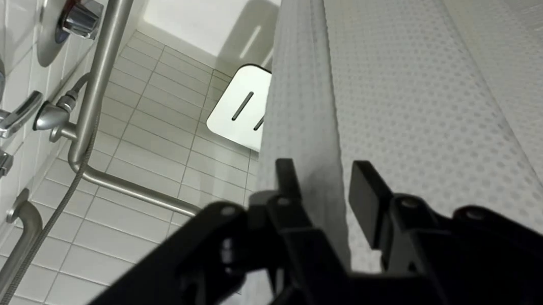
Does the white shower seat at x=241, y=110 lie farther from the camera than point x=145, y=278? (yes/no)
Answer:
yes
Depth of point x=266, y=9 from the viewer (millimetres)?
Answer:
about 1578 mm
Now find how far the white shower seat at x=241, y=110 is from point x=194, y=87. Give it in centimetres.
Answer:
about 33.8 cm
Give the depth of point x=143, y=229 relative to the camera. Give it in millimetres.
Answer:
about 1070 mm
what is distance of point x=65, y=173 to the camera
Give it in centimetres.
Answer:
about 100.6 cm
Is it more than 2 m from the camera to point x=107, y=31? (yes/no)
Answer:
no
